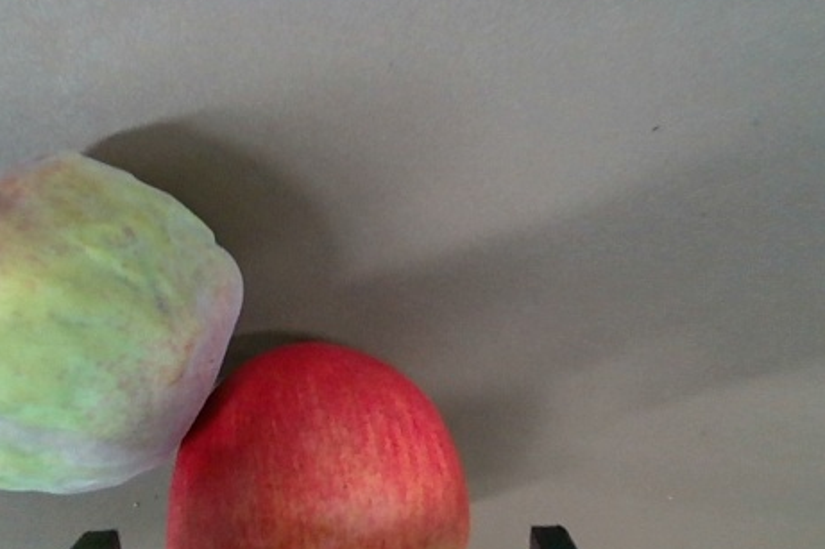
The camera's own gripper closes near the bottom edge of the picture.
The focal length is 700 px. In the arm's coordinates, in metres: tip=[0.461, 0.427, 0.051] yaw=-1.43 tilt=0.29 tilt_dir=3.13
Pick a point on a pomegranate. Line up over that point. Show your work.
Pomegranate: pixel (317, 492)
Going straight down, the gripper lands at: (327, 542)
Offset right in the picture ≈ 0.000 m
Offset up in the picture ≈ 0.021 m
Picture right, in the arm's axes = (cos(yaw), sin(yaw)) = (cos(-1.43), sin(-1.43)) = (0.140, -0.990)
Picture up, in the arm's axes = (-sin(yaw), cos(yaw)) = (0.990, 0.140)
Move = offset right × picture right + offset up × picture up = 0.000 × (0.140, -0.990) + 0.021 × (0.990, 0.140) = (0.021, 0.003) m
Target = tip + move = (0.461, 0.427) + (0.021, 0.003) = (0.482, 0.430) m
Length of the move = √(0.021² + 0.003²) = 0.021 m
Lined up already (within 0.02 m)? 0.021 ≥ 0.02, so no
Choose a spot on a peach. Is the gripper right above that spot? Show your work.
Peach: pixel (67, 324)
Going straight down, the gripper lands at: (327, 542)
Offset right in the picture ≈ -0.048 m
Offset up in the picture ≈ 0.060 m
Picture right, in the arm's axes = (cos(yaw), sin(yaw)) = (cos(-1.43), sin(-1.43)) = (0.140, -0.990)
Picture up, in the arm's axes = (-sin(yaw), cos(yaw)) = (0.990, 0.140)
Move = offset right × picture right + offset up × picture up = -0.048 × (0.140, -0.990) + 0.060 × (0.990, 0.140) = (0.053, 0.056) m
Target = tip + move = (0.461, 0.427) + (0.053, 0.056) = (0.514, 0.483) m
Length of the move = √(0.053² + 0.056²) = 0.077 m
Lined up (within 0.02 m)? 0.077 ≥ 0.02, so no
